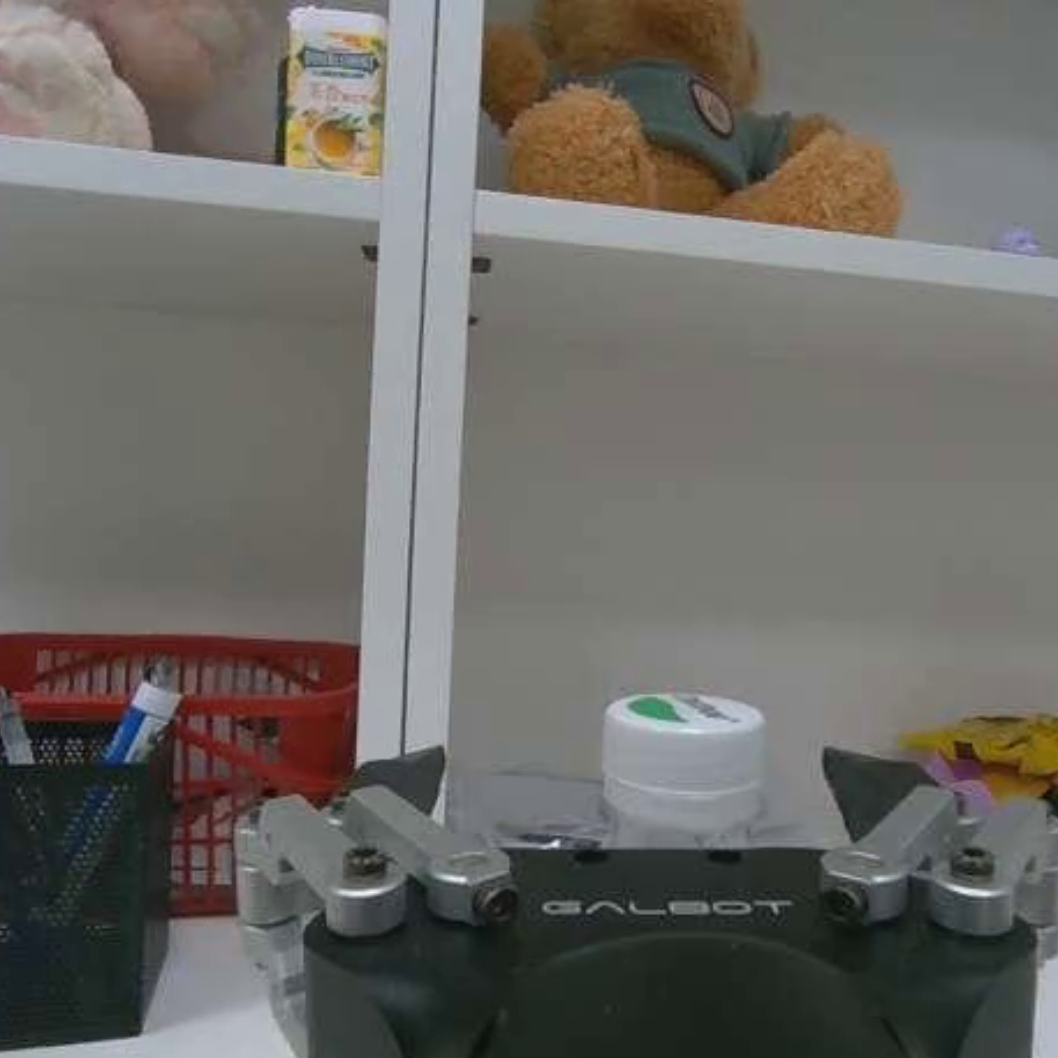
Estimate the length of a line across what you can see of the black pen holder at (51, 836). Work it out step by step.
True size: about 12.9 cm
Edge pixels: (46, 1043), (55, 724)
Apparent size = sqrt((55 - 46)^2 + (1043 - 724)^2) = 319 px
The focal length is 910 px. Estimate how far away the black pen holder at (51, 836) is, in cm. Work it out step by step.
Depth = focal length * true size / apparent size = 910 * 12.9 / 319 = 36.8 cm
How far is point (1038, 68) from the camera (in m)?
0.655
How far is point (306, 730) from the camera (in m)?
0.441
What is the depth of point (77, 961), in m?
0.341
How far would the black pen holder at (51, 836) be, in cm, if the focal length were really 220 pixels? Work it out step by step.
Depth = focal length * true size / apparent size = 220 * 12.9 / 319 = 8.9 cm
